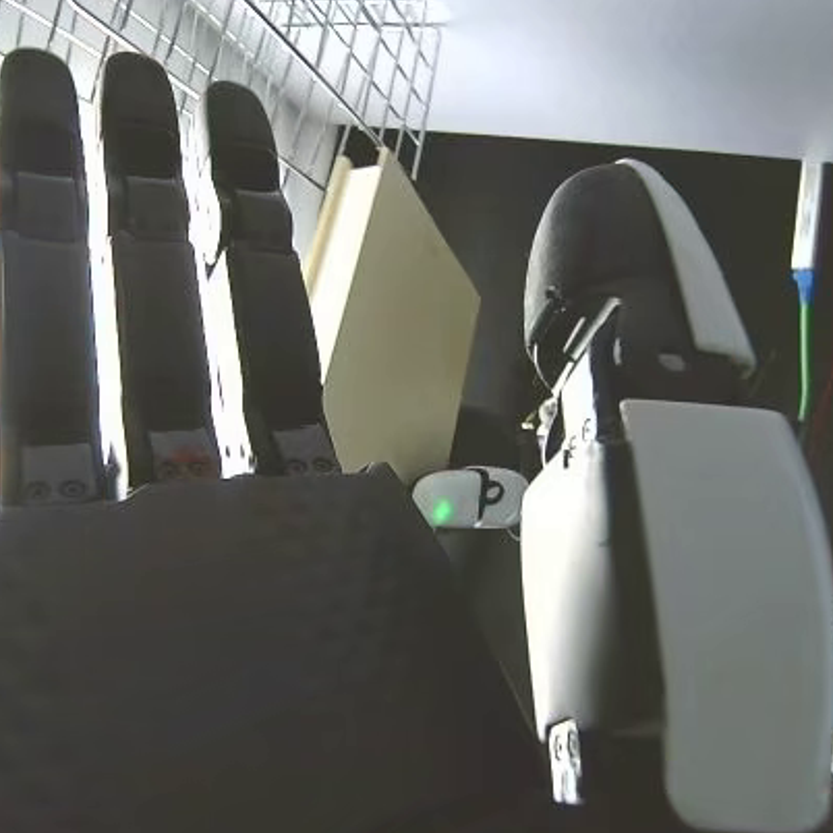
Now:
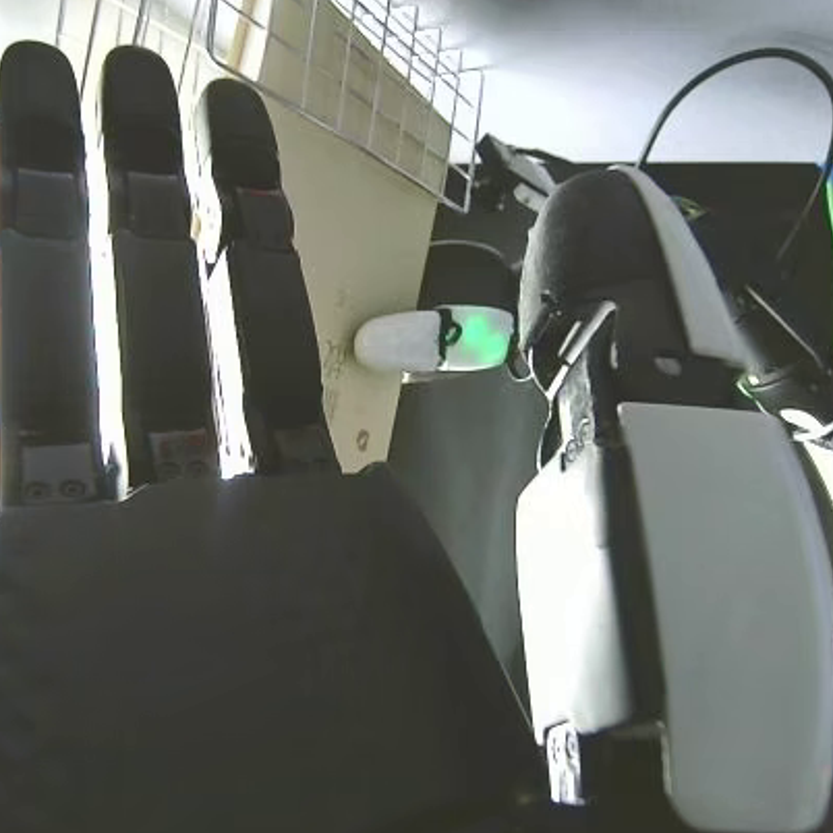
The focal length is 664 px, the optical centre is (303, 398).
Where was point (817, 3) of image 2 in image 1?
out of view
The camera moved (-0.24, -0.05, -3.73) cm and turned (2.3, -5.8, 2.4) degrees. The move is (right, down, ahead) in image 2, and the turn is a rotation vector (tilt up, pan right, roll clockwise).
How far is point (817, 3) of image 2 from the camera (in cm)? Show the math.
Same point in image 1: out of view, so can't triangulate
Estimated depth: about 33.9 cm
